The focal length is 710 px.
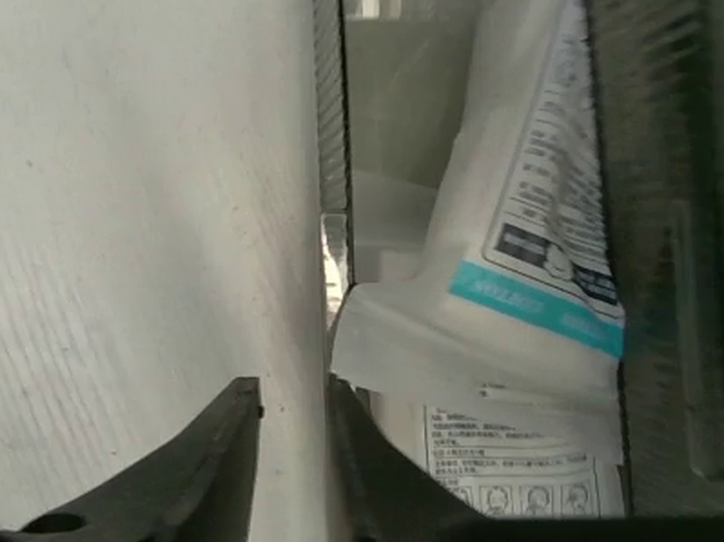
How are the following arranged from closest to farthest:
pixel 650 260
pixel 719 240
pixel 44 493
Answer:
1. pixel 719 240
2. pixel 650 260
3. pixel 44 493

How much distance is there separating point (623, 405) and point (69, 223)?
194 millimetres

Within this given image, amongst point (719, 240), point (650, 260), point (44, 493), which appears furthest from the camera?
point (44, 493)

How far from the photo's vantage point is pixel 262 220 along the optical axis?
25.9 centimetres

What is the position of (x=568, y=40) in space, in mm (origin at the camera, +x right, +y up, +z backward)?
(61, 69, -220)

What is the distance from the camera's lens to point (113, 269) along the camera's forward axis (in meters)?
0.248

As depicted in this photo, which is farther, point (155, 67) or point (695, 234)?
point (155, 67)

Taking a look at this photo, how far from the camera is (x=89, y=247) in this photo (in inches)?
9.72

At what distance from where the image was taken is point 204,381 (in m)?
0.255

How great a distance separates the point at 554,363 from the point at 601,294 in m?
0.025

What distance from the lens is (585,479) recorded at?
221 millimetres

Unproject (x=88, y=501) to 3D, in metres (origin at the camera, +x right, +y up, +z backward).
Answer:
(-0.032, -0.027, -0.080)

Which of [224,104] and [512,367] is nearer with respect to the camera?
[512,367]

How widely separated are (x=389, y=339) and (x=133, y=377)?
0.327ft

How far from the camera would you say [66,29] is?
0.805 ft

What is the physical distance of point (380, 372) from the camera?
213mm

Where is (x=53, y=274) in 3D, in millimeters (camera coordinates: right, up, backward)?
(-109, -1, -245)

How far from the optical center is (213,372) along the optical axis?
0.255 meters

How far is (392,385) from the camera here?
0.214 meters

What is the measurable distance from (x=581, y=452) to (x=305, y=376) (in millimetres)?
99

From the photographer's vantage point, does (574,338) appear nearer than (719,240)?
No

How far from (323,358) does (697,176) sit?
138 mm

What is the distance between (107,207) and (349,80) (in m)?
0.098
